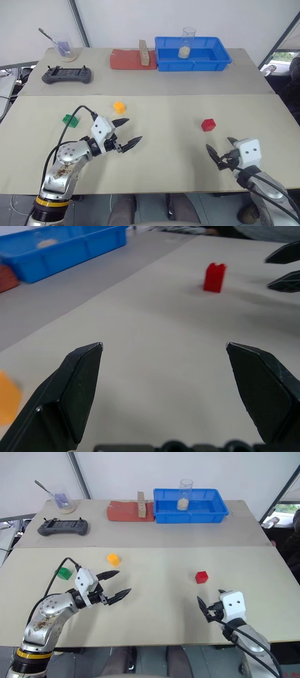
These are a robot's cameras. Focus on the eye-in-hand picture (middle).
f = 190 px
**Question:** In the real world, how wide is the red cube @ <213, 277>? A rough figure will do. Reply in plain English.
**Answer:** Edge to edge, the red cube @ <213, 277> spans 3 centimetres.

**Question:** Tell me how long the red cube @ <213, 277> is, end to end. A rough figure will do. Reply in plain English.
**Answer:** The real-world length of the red cube @ <213, 277> comes to approximately 5 centimetres.

